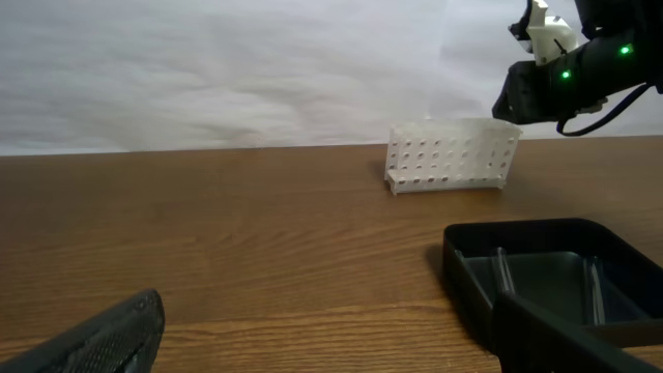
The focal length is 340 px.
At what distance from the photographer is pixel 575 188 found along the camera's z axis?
521mm

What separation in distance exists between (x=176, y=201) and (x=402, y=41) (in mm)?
441

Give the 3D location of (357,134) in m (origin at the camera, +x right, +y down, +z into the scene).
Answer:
(0.061, -0.102, 0.643)

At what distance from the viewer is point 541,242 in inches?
14.64

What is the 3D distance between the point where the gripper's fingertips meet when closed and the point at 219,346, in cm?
22.0

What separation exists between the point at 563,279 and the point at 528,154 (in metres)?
0.351

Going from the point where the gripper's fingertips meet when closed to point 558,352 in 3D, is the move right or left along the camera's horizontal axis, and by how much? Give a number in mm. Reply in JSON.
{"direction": "right", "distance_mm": 48}

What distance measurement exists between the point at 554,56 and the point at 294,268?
0.369 metres

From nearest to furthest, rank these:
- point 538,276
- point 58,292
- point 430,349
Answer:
point 430,349 → point 58,292 → point 538,276

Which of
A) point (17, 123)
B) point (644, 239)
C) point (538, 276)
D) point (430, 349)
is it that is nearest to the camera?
point (430, 349)

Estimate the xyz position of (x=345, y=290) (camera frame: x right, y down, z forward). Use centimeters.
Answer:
(1.9, 10.1, 33.0)

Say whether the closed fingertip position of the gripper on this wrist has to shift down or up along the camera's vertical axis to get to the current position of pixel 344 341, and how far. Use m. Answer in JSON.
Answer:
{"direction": "down", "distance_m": 0.094}

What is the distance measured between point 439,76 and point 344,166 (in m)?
0.243

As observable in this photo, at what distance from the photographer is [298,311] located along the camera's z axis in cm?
30.7

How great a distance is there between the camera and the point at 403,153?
0.467 m

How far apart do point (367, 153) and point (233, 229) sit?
29.7cm

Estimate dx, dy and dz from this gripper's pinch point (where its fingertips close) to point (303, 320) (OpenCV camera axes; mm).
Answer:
(-20, 83, 201)

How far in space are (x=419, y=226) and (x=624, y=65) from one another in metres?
0.250

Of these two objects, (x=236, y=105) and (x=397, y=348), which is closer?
(x=397, y=348)

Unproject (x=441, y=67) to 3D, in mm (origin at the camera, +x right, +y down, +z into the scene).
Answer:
(207, -214, 597)

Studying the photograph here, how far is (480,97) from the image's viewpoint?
2.086 feet

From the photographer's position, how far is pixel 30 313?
299mm

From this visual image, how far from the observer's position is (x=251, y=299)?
1.043 feet

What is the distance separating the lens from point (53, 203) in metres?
0.452

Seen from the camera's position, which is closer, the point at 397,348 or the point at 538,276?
the point at 397,348

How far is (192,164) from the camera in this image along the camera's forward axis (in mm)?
563

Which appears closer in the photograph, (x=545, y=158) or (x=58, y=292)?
(x=58, y=292)
